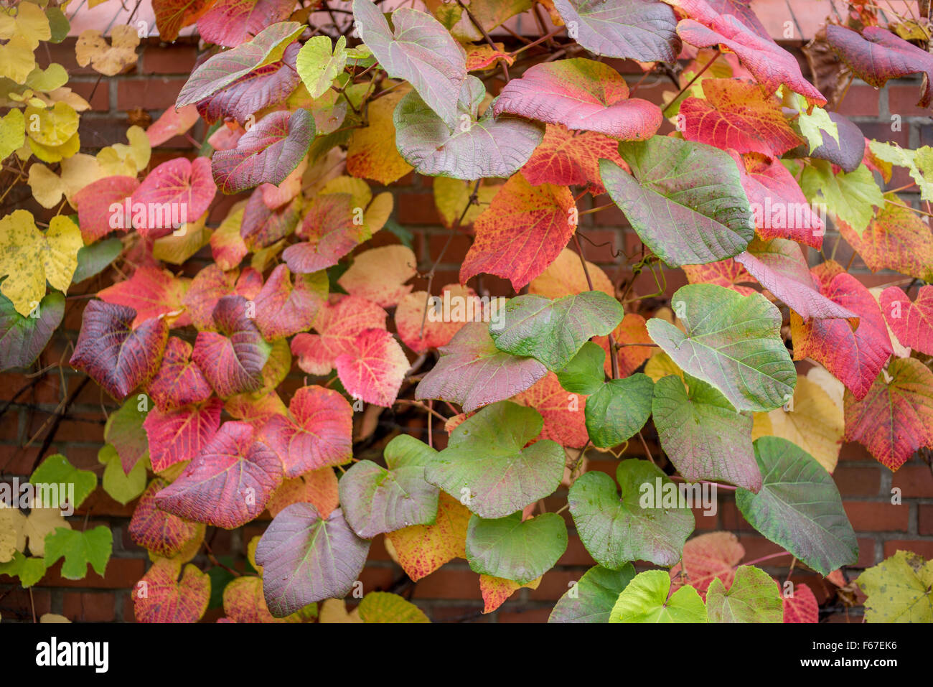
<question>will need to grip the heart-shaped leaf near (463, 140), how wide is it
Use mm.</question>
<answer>192 mm</answer>
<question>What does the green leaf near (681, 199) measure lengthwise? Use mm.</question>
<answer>229 mm</answer>
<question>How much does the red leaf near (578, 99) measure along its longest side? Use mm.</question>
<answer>225 mm</answer>
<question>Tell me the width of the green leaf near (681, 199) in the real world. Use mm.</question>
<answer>160 mm</answer>
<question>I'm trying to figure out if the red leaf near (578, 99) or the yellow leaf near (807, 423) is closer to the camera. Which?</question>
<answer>the red leaf</answer>
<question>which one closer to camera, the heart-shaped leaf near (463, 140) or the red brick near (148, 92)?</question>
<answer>the heart-shaped leaf</answer>
